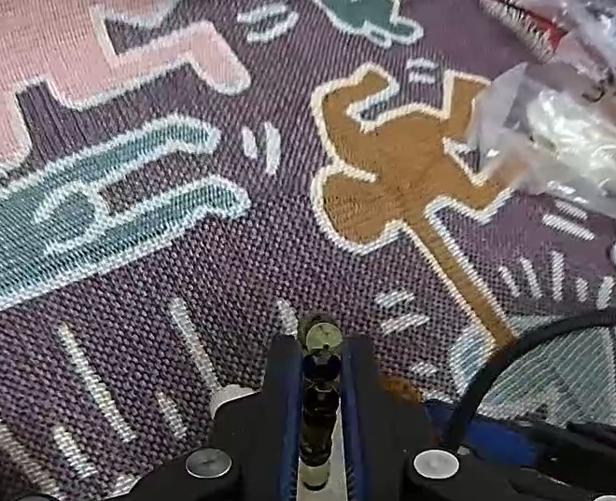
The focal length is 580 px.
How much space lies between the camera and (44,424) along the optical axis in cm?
20.0

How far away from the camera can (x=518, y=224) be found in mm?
324

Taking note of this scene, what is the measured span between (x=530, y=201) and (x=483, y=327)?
10.1 centimetres

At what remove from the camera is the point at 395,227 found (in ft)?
0.97

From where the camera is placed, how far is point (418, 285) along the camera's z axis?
0.28 meters

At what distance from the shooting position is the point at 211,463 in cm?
8.2

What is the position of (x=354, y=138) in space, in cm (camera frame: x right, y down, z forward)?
(2.6, -6.3, 31.7)

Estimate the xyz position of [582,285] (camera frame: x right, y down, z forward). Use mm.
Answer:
(164, 24, 316)

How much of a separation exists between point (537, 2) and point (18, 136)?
333 mm

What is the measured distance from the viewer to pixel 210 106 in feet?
0.98

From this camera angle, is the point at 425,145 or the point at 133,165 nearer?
the point at 133,165

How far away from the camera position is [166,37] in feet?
1.03

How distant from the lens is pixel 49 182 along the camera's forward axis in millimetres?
249

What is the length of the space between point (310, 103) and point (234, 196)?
0.273 feet

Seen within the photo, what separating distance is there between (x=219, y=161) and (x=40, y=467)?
168 millimetres

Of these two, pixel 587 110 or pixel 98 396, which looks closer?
pixel 98 396

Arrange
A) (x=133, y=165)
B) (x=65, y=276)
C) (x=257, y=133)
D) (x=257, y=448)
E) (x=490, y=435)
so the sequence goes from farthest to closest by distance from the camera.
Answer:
(x=257, y=133), (x=133, y=165), (x=65, y=276), (x=490, y=435), (x=257, y=448)

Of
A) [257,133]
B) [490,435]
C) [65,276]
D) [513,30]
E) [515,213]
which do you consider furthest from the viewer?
[513,30]

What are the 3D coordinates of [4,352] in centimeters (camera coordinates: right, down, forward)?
(-12.3, 4.3, 20.7)

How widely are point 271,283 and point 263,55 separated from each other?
150mm

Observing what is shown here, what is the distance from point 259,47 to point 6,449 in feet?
0.86

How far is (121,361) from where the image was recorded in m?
0.22

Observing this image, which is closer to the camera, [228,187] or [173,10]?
[228,187]
